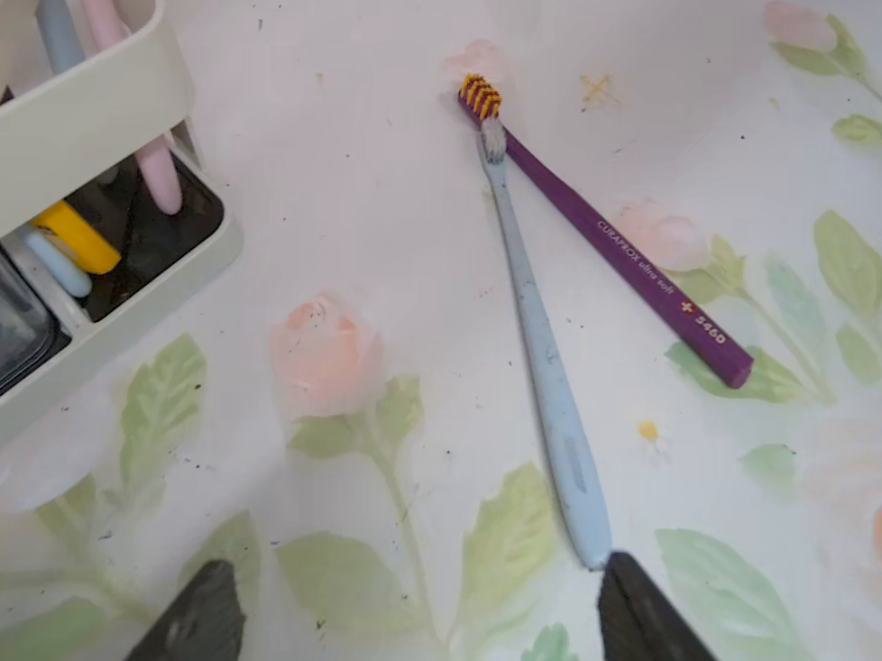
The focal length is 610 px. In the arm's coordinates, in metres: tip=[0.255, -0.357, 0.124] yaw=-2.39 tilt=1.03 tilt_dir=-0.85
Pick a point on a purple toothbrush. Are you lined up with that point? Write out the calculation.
Purple toothbrush: pixel (710, 342)
Going straight down, the gripper lands at: (407, 629)
Offset right in the picture: about 0.121 m
Offset up in the picture: about 0.093 m
Picture right, in the arm's axes = (cos(yaw), sin(yaw)) = (cos(-2.39), sin(-2.39)) = (-0.731, -0.683)
Picture up, in the arm's axes = (-sin(yaw), cos(yaw)) = (0.683, -0.731)
Move = offset right * picture right + offset up * picture up = 0.121 * (-0.731, -0.683) + 0.093 * (0.683, -0.731) = (-0.025, -0.151) m
New position = tip + move = (0.255, -0.357) + (-0.025, -0.151) = (0.230, -0.508) m
Distance to move = sqrt((-0.025)^2 + (-0.151)^2) = 0.153 m
Lined up (within 0.02 m)? 0.153 >= 0.02, so no
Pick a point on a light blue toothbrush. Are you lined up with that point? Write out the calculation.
Light blue toothbrush: pixel (560, 420)
Going straight down, the gripper lands at: (407, 629)
Offset right in the picture: about 0.056 m
Offset up in the picture: about 0.063 m
Picture right, in the arm's axes = (cos(yaw), sin(yaw)) = (cos(-2.39), sin(-2.39)) = (-0.731, -0.683)
Picture up, in the arm's axes = (-sin(yaw), cos(yaw)) = (0.683, -0.731)
Move = offset right * picture right + offset up * picture up = 0.056 * (-0.731, -0.683) + 0.063 * (0.683, -0.731) = (0.002, -0.084) m
New position = tip + move = (0.255, -0.357) + (0.002, -0.084) = (0.257, -0.441) m
Distance to move = sqrt(0.002^2 + (-0.084)^2) = 0.084 m
Lined up (within 0.02 m)? 0.084 >= 0.02, so no
